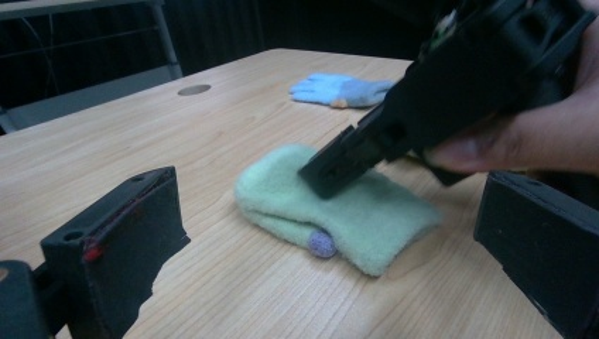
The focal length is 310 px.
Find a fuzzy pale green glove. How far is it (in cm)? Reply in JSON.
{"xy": [369, 222], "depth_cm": 16.2}
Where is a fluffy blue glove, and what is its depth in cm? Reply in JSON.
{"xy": [339, 91], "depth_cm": 35.5}
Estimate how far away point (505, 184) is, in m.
0.08
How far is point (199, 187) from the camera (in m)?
0.24
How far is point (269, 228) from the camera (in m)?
0.18
